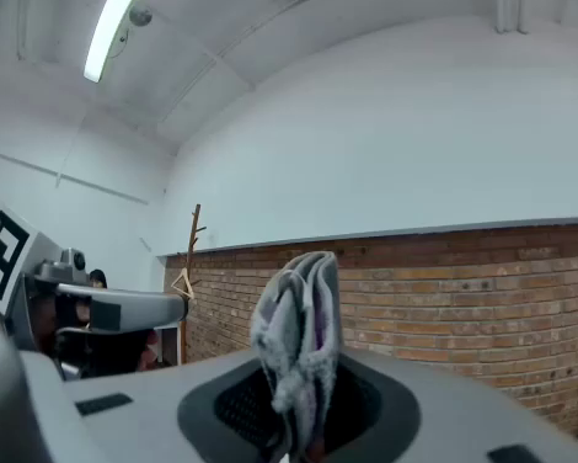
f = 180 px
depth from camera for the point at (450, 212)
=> 55.6 centimeters
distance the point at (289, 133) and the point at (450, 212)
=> 105.3 centimeters
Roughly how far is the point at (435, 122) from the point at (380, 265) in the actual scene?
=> 72.9 centimeters
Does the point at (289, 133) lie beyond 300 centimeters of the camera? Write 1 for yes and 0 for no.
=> 0
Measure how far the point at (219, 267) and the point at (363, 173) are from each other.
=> 130.8 centimeters
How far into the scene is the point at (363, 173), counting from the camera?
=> 81.4 centimeters
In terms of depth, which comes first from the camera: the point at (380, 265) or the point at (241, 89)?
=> the point at (380, 265)
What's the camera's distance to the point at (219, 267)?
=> 151.7 centimeters
